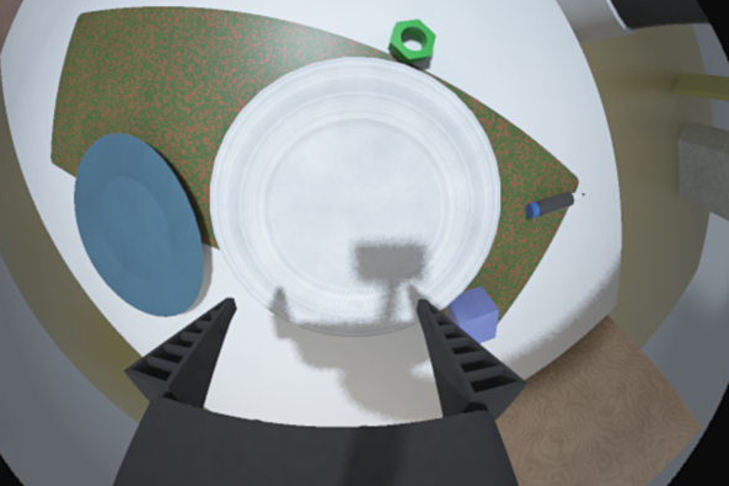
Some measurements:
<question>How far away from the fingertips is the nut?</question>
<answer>8.2 inches</answer>
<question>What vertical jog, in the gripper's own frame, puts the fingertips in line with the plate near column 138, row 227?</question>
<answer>Up by 0.4 inches</answer>
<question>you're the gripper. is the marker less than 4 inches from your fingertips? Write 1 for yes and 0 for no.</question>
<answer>0</answer>
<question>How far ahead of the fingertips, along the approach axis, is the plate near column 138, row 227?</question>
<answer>3.6 inches</answer>
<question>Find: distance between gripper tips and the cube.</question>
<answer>6.2 inches</answer>
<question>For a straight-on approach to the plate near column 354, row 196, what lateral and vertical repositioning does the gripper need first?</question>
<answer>Right by 0.8 inches / up by 1.5 inches</answer>
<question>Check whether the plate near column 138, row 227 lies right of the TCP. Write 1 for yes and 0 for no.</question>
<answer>0</answer>
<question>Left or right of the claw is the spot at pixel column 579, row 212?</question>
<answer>Right</answer>
